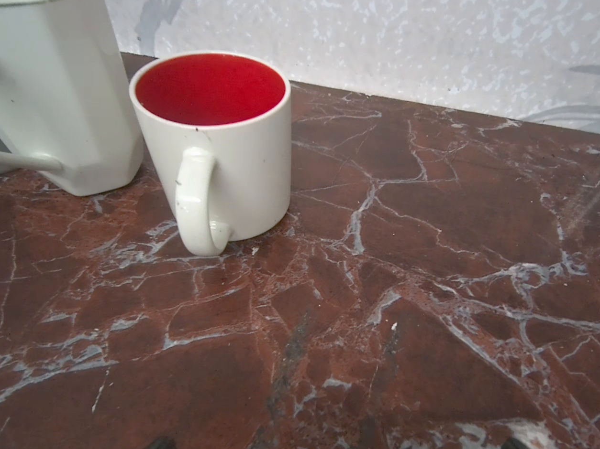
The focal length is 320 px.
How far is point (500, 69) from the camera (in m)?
0.374
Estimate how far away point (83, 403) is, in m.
0.153
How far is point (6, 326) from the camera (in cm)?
17.0
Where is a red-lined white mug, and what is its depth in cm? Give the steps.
Location: (227, 148)
Edges: (156, 168), (291, 118)
Apparent size = sqrt((291 - 156)^2 + (168 - 118)^2) = 144 px
Physical size: about 7.9 cm
Distance = focal length * physical size / apparent size = 320 * 7.9 / 144 = 17.6 cm
